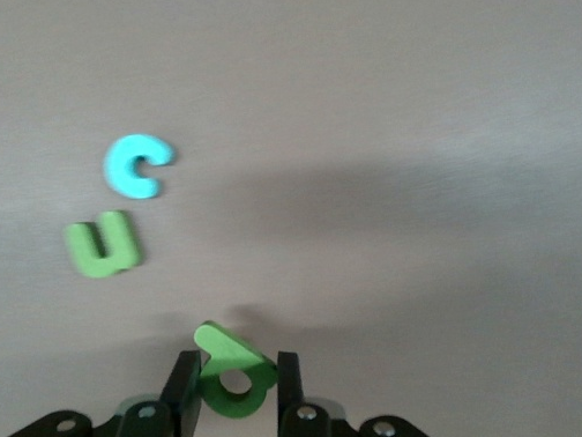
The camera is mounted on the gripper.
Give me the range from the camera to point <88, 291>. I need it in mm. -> 179 mm.
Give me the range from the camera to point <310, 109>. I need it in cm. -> 18 cm.
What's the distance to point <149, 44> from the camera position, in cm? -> 18 cm.
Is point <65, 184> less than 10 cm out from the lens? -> No.
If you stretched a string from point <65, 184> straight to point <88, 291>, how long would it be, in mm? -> 45 mm.
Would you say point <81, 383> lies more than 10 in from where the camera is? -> No.
